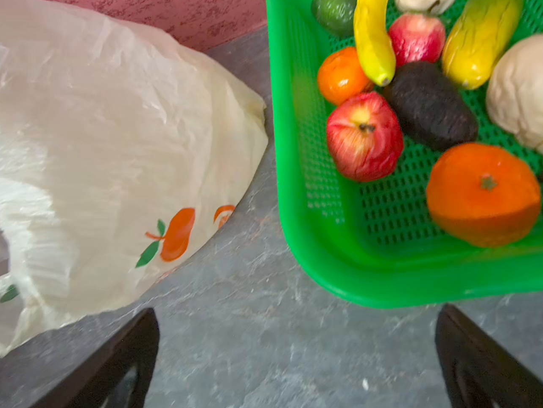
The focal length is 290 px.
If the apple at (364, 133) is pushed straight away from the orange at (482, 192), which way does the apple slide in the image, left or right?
Left.
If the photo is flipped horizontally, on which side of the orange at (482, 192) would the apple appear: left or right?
Right.
